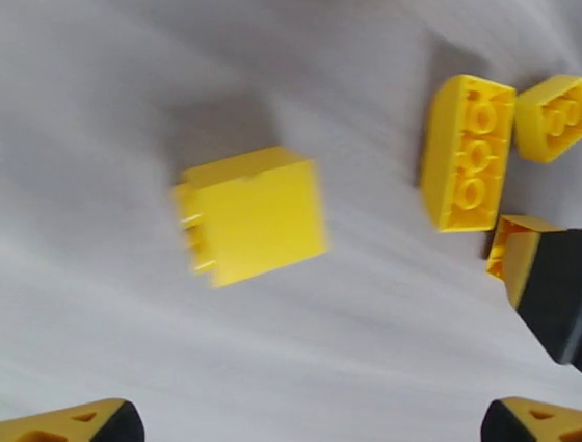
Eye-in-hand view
Give me the range from the camera to the point at (x=104, y=331). In millimetres, please.
155 mm from the camera.
Does the point at (x=299, y=273) sit beyond the 410 mm mark from the camera? Reply YES or NO.
NO.
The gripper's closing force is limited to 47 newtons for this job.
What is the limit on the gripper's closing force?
The gripper's closing force is limited to 47 newtons.
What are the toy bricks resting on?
A pale grey, cloth-like surface
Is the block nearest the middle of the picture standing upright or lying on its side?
Lying on its side
Going by depth from the camera, is the loose yellow brick @ (x=252, y=215) the nearer one relative to the point at (x=289, y=270)? Reply YES or NO.
YES.
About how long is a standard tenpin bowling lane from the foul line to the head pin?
It is about 18.3 metres, or 60 feet, long.
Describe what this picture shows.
Several yellow toy bricks lie on a pale grey, cloth-like surface, with yellow and black gripper fingers at the bottom corners and a black-faced object at the right edge.
